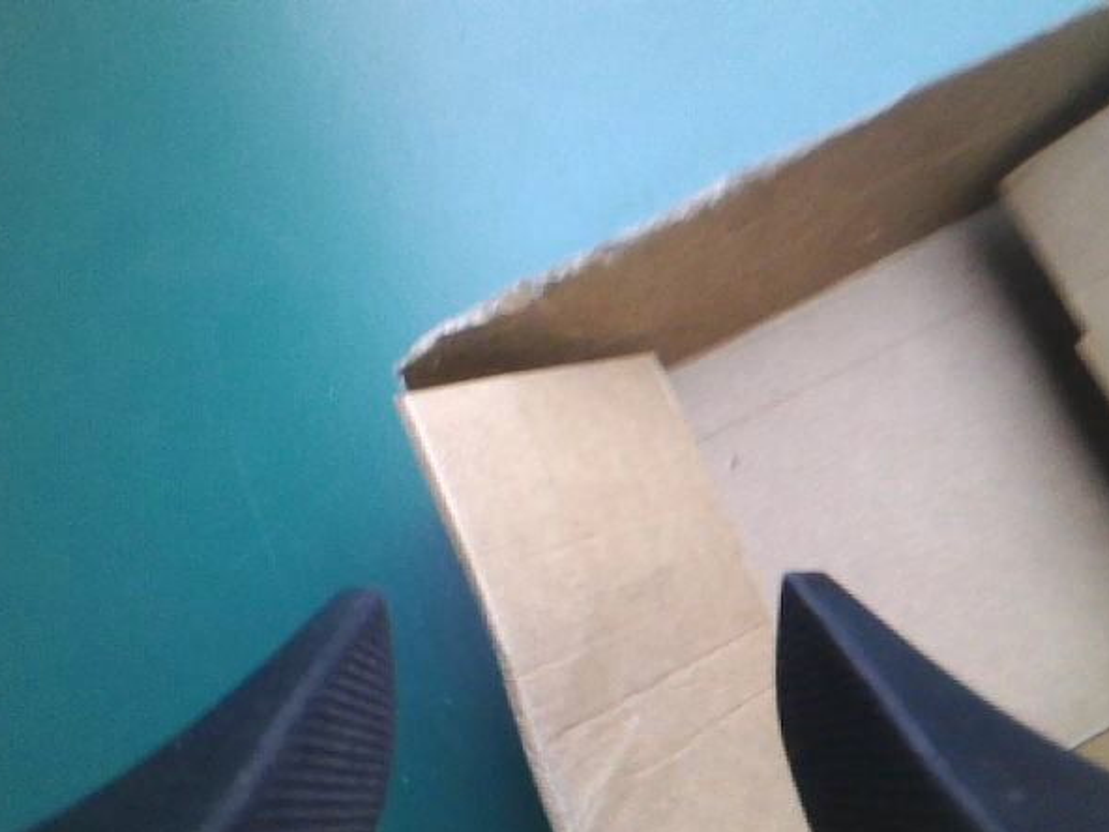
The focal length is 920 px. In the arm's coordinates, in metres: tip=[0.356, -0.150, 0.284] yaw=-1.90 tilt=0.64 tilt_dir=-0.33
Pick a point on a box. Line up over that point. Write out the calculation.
Box: pixel (817, 370)
Going straight down, the gripper lands at: (579, 658)
Error right in the image ~ 0.086 m
Error up in the image ~ 0.097 m
Image right, in the arm's axes = (cos(yaw), sin(yaw)) = (cos(-1.90), sin(-1.90)) = (-0.323, -0.946)
Image up, in the arm's axes = (-sin(yaw), cos(yaw)) = (0.946, -0.323)
Move = error right * image right + error up * image up = 0.086 * (-0.323, -0.946) + 0.097 * (0.946, -0.323) = (0.064, -0.113) m
Goal = tip + move = (0.356, -0.150) + (0.064, -0.113) = (0.420, -0.263) m
Distance to move = sqrt(0.064**2 + (-0.113)**2) = 0.130 m
Already lined up (within 0.02 m)? 0.130 >= 0.02, so no
